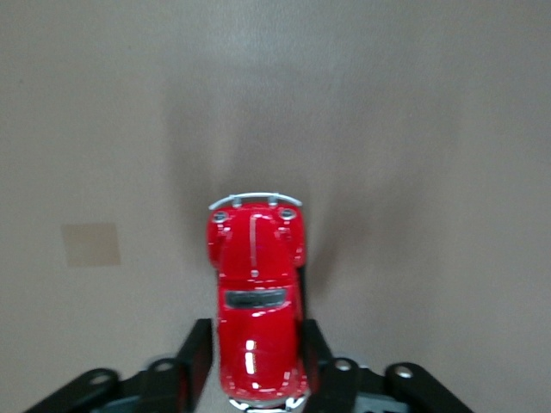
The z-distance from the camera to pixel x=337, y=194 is seventeen centimetres.
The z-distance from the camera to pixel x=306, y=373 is fourteen centimetres.
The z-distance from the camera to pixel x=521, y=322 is eighteen centimetres.
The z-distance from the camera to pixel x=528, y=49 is fifteen centimetres.
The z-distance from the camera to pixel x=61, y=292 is eighteen centimetres.
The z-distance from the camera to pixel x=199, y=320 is sixteen centimetres.
